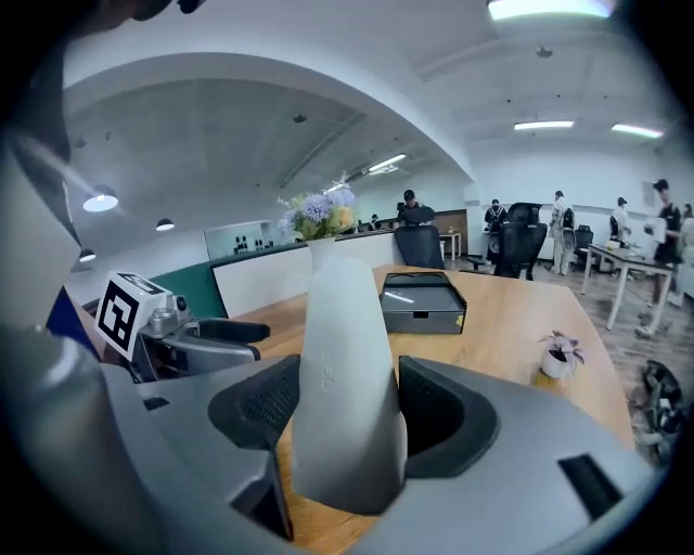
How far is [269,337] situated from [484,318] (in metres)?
0.584

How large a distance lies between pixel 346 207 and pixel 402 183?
18.297 feet

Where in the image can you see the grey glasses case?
(342, 358)

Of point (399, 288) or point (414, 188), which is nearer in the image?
point (399, 288)

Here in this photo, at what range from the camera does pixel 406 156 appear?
3.903 m

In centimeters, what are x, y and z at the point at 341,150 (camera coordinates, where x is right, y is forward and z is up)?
(-19.0, 380.0, 345.9)

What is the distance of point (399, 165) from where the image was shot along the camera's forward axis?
14.385 ft

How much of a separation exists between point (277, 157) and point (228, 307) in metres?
4.787

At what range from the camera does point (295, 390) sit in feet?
0.308

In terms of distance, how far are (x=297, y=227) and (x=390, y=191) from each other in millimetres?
5722

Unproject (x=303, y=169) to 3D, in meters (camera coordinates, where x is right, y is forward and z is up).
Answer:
(-1.391, 4.463, 3.346)

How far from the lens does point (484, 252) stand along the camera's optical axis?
3.535m

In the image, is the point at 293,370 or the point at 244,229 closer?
the point at 293,370

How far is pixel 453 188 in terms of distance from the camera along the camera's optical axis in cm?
376.8

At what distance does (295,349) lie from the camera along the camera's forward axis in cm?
36.1

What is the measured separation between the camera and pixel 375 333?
0.113 m

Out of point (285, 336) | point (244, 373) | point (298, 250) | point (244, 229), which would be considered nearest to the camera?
point (244, 373)

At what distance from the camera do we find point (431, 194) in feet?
14.093
